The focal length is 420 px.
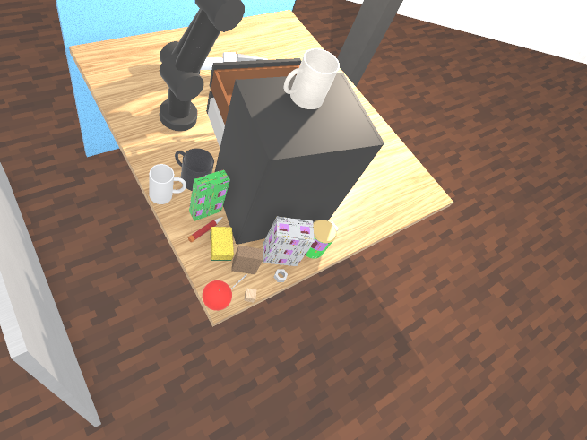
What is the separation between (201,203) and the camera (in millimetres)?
1122

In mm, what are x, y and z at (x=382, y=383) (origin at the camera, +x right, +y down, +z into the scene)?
(360, 671, 1761)

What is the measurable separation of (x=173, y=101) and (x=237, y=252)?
536 mm

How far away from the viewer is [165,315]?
162.9 cm

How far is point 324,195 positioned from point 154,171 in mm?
474

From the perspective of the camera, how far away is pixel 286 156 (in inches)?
35.16

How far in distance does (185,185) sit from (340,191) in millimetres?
434

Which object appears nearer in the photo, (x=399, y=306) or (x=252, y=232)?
(x=252, y=232)

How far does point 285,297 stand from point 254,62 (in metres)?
1.018

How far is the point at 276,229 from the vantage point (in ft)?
3.544

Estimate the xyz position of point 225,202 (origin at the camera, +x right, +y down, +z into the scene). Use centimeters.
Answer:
(-20.0, -5.2, 121.6)

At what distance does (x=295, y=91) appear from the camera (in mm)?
963

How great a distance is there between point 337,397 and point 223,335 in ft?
1.668

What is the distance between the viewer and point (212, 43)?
45.22 inches

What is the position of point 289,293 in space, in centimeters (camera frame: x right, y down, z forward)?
(-1.7, 32.1, 184.1)

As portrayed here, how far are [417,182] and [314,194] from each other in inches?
23.09

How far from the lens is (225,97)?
3.607ft

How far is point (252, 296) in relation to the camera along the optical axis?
110.0 cm

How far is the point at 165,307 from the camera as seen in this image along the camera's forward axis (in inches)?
64.75
